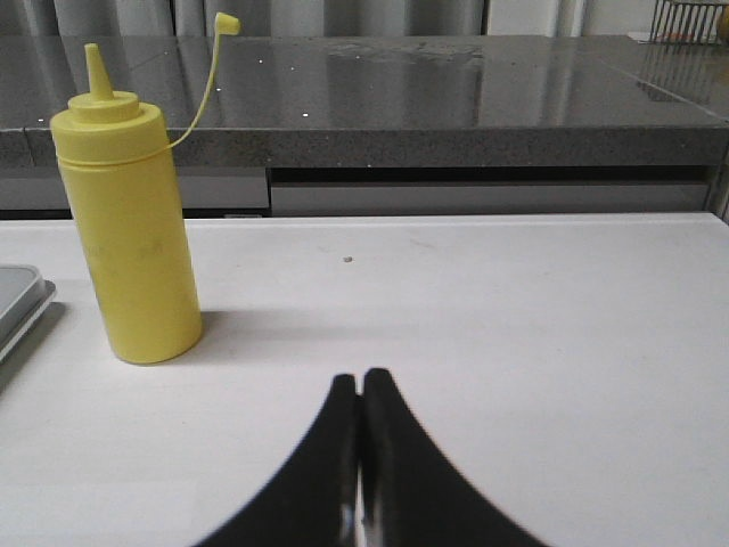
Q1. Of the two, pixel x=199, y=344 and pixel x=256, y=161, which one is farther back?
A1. Pixel x=256, y=161.

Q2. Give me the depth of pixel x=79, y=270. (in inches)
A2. 20 in.

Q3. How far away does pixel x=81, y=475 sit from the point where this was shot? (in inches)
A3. 12 in.

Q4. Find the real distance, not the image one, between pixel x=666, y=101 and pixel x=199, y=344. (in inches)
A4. 22 in.

